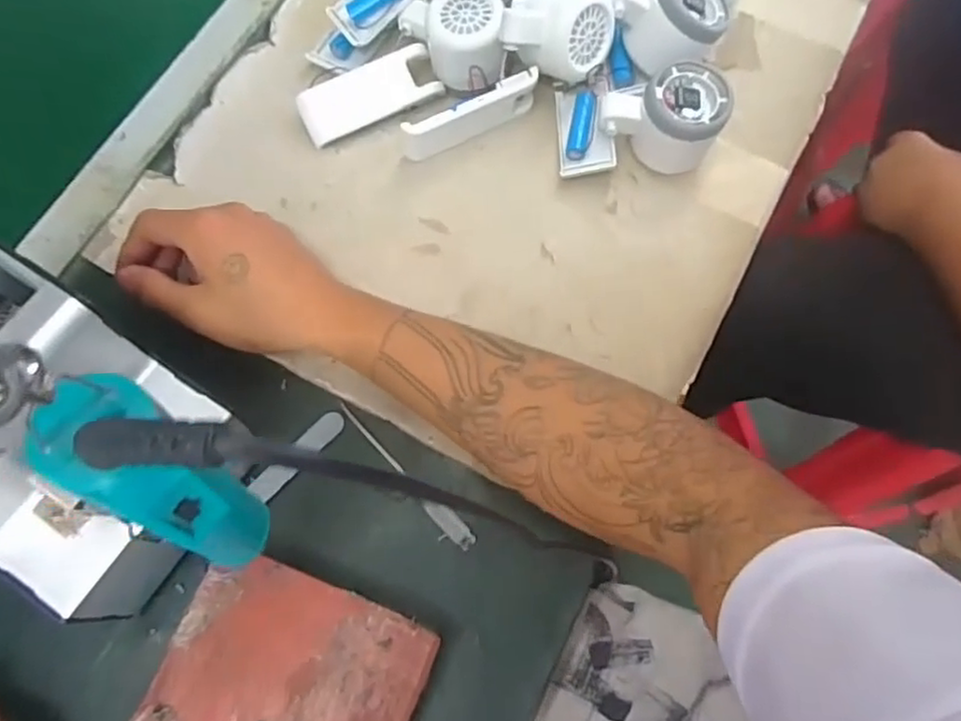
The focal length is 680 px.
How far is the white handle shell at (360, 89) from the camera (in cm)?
49.6
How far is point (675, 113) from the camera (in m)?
0.45
